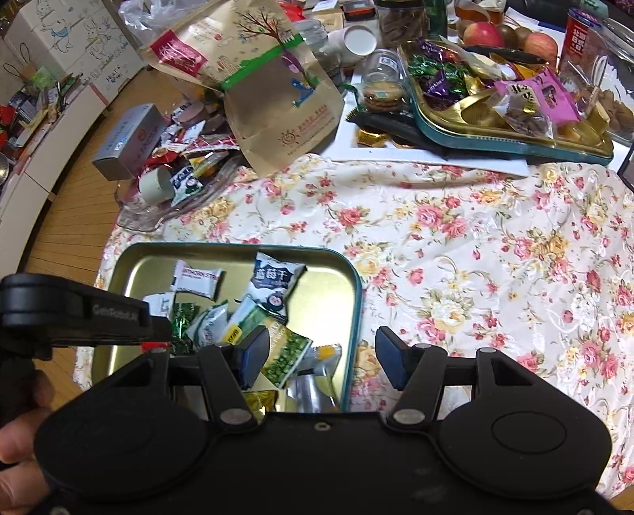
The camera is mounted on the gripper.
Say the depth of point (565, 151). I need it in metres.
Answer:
0.237
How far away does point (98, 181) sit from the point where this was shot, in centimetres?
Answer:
106.4
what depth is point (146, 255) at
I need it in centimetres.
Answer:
33.4
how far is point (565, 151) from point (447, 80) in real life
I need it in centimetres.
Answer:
16.1
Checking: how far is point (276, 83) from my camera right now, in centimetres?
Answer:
28.6
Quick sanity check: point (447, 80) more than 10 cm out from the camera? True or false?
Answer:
True.
